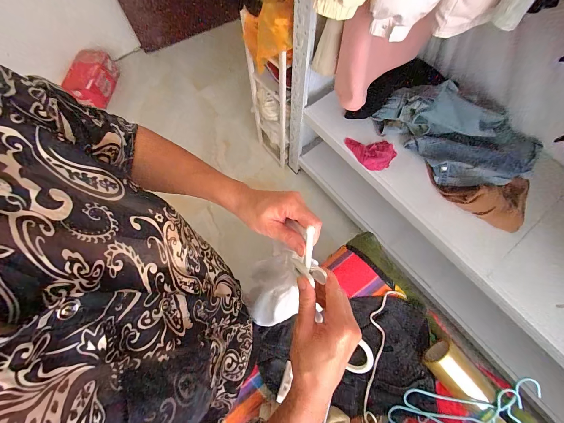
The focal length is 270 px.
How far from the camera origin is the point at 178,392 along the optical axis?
226 mm

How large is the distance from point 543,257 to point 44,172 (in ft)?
4.275

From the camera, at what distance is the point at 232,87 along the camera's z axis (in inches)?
71.58

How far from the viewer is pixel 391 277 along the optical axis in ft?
2.799

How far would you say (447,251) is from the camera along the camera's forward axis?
0.966 metres

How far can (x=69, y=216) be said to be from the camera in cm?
20.5

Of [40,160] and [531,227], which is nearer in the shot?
[40,160]

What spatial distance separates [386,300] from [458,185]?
1.699ft

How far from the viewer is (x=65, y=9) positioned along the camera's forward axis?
155.6 centimetres

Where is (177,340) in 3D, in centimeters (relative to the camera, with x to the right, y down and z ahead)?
(-9.7, 12.0, 24.6)

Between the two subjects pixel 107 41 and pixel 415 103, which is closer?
pixel 415 103

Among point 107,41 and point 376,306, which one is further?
point 107,41

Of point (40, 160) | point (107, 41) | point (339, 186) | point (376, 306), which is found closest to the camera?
point (40, 160)

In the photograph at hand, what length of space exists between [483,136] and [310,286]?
3.516 ft

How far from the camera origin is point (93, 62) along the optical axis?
1633 mm

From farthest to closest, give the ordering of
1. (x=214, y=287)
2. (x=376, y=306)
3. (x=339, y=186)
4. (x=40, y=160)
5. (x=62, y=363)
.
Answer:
(x=339, y=186)
(x=376, y=306)
(x=214, y=287)
(x=40, y=160)
(x=62, y=363)

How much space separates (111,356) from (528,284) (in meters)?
1.200

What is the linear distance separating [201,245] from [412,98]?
1002mm

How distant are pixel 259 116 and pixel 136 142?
44.52 inches

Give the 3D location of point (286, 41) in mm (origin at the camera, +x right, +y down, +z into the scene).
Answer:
(14, -586, 916)

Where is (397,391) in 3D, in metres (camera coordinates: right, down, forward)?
(0.315, 0.490, 0.723)

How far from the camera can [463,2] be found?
559mm

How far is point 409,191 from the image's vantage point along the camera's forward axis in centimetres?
106.6
